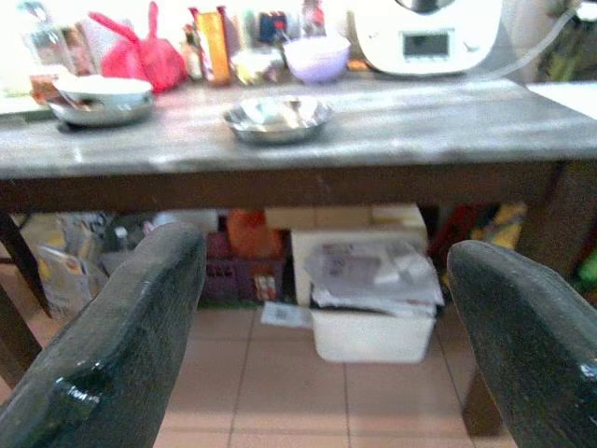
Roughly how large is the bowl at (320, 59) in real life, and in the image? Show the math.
Physical span ≈ 12.6 cm
Edge pixels: (288, 62), (347, 57)
Apparent span = √((347 − 288)² + (62 − 57)²) = 59 px
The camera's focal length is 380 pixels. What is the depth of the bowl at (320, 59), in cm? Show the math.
Depth = focal length × physical span ÷ apparent span = 380 × 12.6 ÷ 59 = 81.2 cm
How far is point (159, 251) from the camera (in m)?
0.081
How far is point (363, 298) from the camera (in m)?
0.902
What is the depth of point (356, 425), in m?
0.904
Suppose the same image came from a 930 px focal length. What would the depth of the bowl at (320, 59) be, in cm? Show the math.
Depth = focal length × physical span ÷ apparent span = 930 × 12.6 ÷ 59 = 198.6 cm
